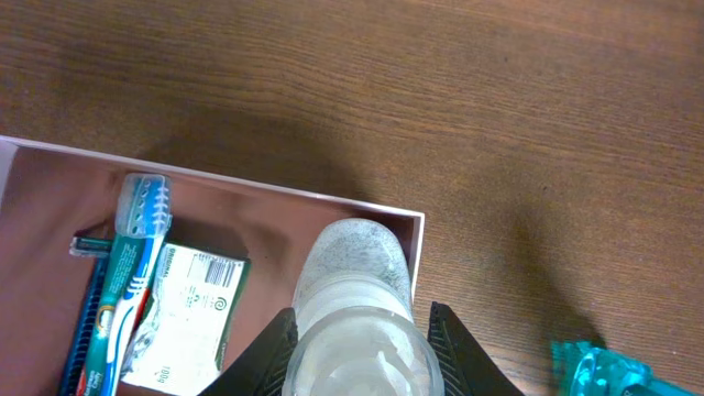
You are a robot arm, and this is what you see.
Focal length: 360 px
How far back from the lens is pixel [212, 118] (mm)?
251 millimetres

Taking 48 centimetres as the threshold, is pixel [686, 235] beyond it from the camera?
no

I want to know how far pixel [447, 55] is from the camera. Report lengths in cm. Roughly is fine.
27 centimetres

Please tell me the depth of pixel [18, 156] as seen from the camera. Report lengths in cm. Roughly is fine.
16 centimetres

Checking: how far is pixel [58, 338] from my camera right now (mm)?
213 millimetres

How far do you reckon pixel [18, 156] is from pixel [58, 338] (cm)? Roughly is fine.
12 centimetres

